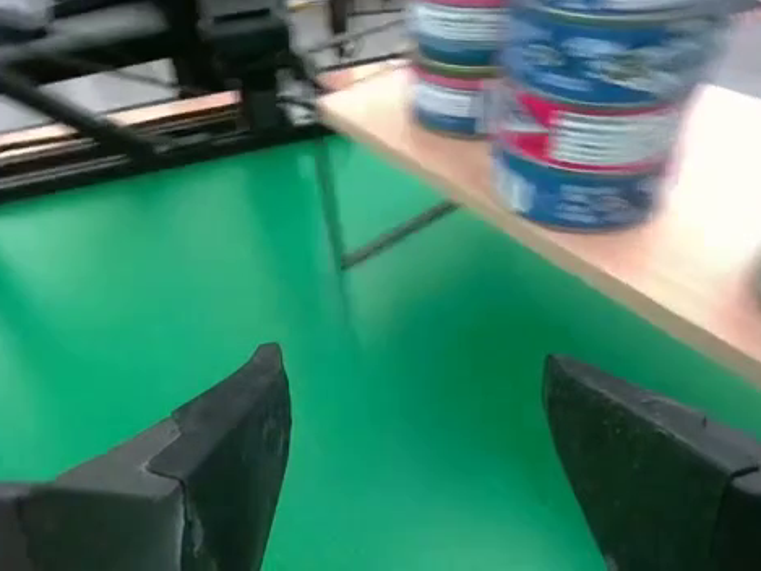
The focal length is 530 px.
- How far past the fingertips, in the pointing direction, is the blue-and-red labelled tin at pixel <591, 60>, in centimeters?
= 10.3
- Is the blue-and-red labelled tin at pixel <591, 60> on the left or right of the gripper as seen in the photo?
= right
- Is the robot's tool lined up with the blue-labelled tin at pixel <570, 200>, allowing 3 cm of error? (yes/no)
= no
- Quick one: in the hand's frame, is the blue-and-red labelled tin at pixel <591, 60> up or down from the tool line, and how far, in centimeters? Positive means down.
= -6.4
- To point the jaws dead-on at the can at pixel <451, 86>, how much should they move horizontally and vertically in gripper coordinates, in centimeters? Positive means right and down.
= (3.2, -5.5)
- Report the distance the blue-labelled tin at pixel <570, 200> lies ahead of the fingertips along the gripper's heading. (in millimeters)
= 127
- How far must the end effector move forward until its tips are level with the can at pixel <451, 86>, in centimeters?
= 20.7
